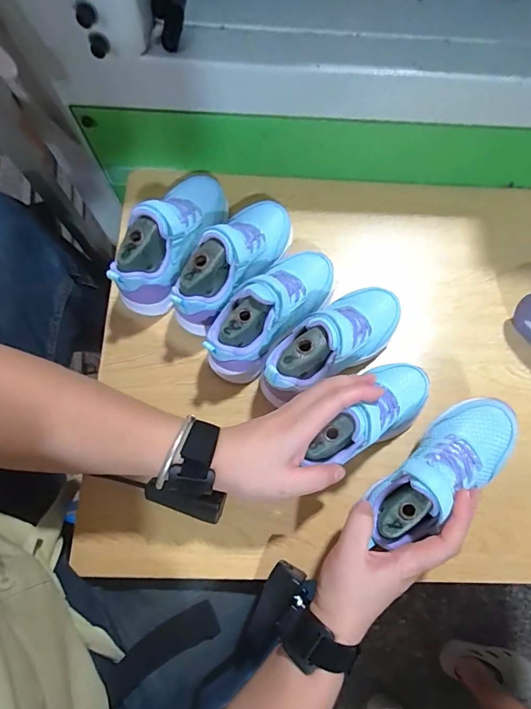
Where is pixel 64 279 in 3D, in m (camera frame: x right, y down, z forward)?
(-0.217, -0.075, 0.474)

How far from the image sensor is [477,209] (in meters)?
0.506

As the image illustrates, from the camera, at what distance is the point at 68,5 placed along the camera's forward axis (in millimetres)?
382

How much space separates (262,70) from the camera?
0.421 metres

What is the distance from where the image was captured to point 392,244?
0.487 m

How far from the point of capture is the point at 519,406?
40.9 cm

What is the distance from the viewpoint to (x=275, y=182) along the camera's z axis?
1.749 ft

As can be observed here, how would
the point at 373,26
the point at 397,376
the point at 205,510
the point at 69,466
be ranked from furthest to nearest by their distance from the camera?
1. the point at 373,26
2. the point at 397,376
3. the point at 205,510
4. the point at 69,466

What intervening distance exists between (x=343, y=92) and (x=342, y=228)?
13.1 centimetres

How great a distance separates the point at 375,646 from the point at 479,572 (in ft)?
2.766

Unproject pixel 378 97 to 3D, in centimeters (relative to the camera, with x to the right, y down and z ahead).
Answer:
(11.7, -25.3, 43.3)

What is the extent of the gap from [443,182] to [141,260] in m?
0.382

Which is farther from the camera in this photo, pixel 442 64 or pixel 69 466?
pixel 442 64

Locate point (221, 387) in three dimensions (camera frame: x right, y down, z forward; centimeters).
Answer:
(-4.5, 4.1, 43.5)

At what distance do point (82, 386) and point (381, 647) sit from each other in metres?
1.093

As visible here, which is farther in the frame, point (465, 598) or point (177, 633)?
point (465, 598)

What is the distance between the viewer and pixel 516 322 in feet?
1.428

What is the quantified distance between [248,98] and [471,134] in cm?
24.6

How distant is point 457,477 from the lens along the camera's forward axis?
0.304 meters

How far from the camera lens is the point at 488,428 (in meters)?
0.327

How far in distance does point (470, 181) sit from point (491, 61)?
0.407 ft

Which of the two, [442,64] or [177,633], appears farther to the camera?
[442,64]

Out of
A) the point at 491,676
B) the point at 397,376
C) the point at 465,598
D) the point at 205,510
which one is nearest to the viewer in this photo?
the point at 205,510
